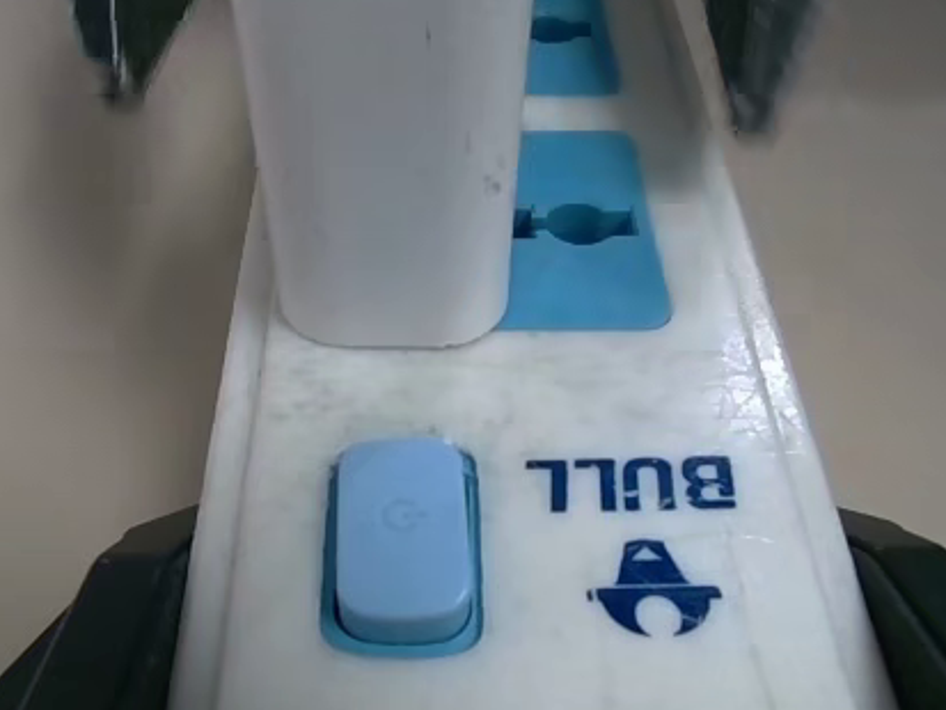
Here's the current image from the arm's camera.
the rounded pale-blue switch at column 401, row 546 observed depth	7.2 cm.
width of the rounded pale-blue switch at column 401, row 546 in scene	1.1 cm.
